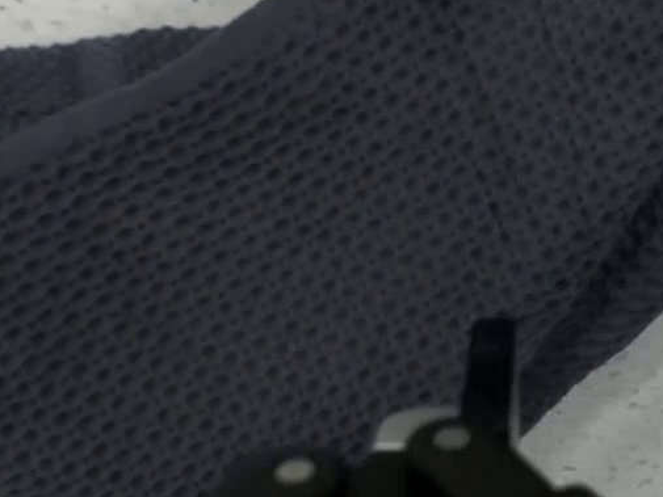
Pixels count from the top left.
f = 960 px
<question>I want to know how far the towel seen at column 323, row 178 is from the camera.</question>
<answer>About 234 mm.</answer>
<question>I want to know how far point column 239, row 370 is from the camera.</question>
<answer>About 246 mm.</answer>
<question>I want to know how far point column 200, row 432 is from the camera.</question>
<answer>About 250 mm.</answer>
